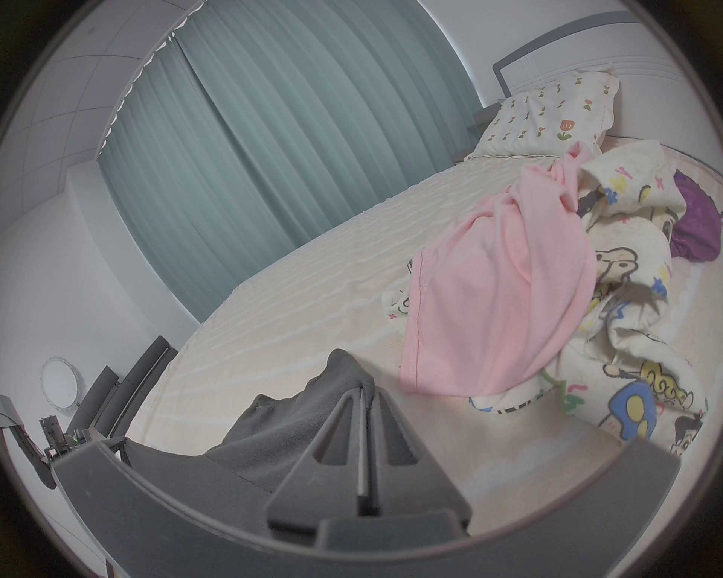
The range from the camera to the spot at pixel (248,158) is 111 centimetres.
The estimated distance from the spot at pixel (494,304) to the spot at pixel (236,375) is 38 centimetres.
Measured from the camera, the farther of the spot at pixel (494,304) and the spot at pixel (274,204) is the spot at pixel (274,204).
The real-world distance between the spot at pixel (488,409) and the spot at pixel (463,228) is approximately 15 centimetres.
